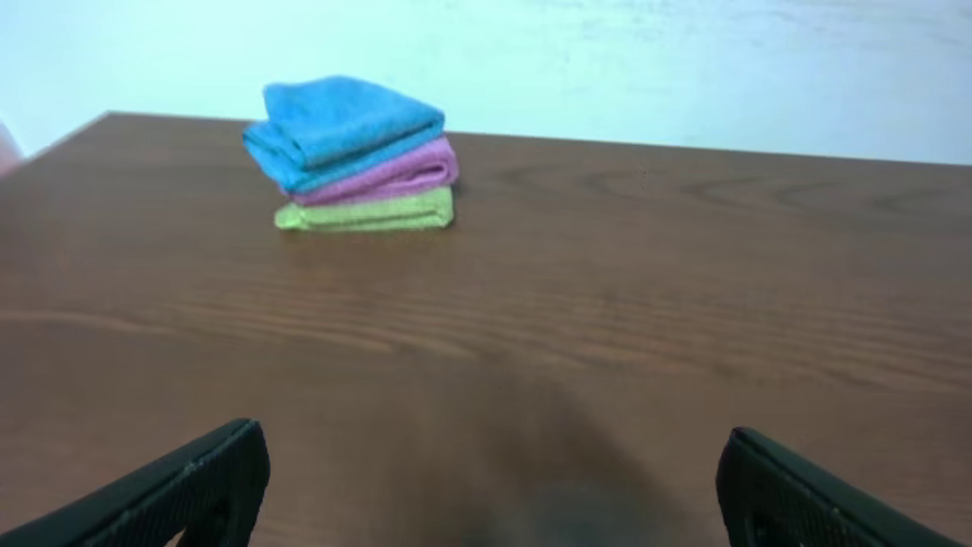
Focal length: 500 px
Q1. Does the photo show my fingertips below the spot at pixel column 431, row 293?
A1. Yes

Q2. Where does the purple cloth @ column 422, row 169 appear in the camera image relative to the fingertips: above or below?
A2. Above

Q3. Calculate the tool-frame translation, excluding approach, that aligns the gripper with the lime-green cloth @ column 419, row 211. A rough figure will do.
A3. 6 cm to the left, 7 cm down

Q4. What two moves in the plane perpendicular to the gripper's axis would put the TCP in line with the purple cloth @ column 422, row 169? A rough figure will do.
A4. 6 cm to the left, 4 cm down

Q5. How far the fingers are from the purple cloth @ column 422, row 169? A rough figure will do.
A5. ~39 cm

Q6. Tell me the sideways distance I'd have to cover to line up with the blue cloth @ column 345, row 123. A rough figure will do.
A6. 12 cm to the left

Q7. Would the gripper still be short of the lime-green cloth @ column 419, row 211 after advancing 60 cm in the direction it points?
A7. No

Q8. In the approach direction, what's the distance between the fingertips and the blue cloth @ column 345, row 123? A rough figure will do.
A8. ~37 cm

